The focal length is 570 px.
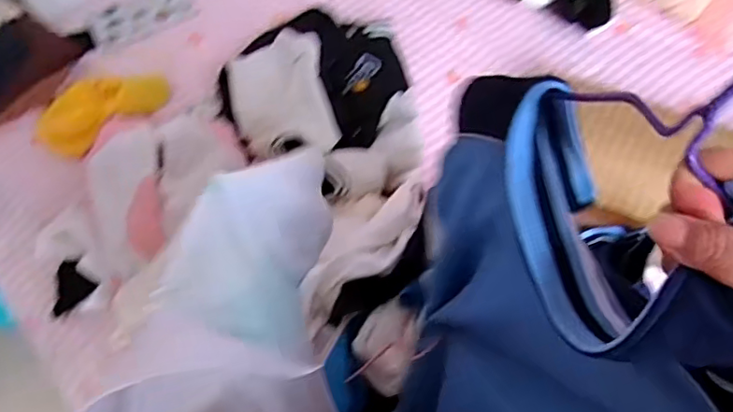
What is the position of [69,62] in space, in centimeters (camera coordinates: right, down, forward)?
(-63.8, -30.6, 140.9)

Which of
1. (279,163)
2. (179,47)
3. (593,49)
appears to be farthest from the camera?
(179,47)

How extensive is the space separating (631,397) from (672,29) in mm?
1144

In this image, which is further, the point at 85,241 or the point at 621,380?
the point at 85,241

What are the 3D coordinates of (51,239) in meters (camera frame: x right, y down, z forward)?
(-0.533, 0.067, 1.073)

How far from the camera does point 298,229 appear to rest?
557 millimetres

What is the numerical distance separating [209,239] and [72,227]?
785 millimetres

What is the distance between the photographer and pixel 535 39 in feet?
4.203

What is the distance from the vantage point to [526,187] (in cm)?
31.9

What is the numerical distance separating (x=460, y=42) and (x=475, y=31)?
0.047 m

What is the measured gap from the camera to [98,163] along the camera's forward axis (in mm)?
1070

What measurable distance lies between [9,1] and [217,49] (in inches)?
17.06

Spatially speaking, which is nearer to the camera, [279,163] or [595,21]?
[279,163]

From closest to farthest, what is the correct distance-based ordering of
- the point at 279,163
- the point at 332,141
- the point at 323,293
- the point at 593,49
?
the point at 279,163
the point at 323,293
the point at 332,141
the point at 593,49

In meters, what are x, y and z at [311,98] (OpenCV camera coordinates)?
(-0.093, -0.198, 1.136)

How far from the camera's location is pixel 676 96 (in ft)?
3.760

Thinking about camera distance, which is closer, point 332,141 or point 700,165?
point 700,165

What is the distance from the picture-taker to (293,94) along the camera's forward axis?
1150 millimetres

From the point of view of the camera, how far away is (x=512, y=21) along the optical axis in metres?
1.309

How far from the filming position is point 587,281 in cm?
29.4

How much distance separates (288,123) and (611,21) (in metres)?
0.748

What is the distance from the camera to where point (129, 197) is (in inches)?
39.30

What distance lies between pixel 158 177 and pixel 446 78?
0.606 meters
